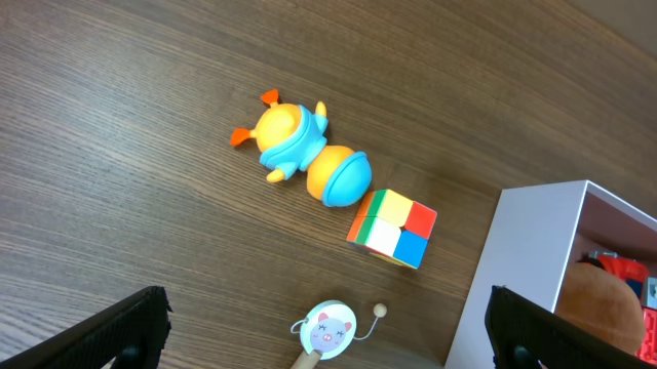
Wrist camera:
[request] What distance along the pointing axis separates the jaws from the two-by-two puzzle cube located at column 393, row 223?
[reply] 15.4 centimetres in the pointing direction.
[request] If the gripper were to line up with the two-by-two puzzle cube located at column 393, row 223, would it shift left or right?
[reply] It's right for the two-by-two puzzle cube located at column 393, row 223.
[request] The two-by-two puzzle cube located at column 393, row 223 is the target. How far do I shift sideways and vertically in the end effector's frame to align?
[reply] The in-plane displacement from the gripper axis to the two-by-two puzzle cube located at column 393, row 223 amounts to 5.1 centimetres right and 7.2 centimetres down.
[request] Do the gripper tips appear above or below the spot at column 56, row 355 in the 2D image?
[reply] In the 2D image, the gripper tips are above the spot at column 56, row 355.
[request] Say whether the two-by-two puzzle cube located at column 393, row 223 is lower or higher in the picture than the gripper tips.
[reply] The two-by-two puzzle cube located at column 393, row 223 is higher in the picture.
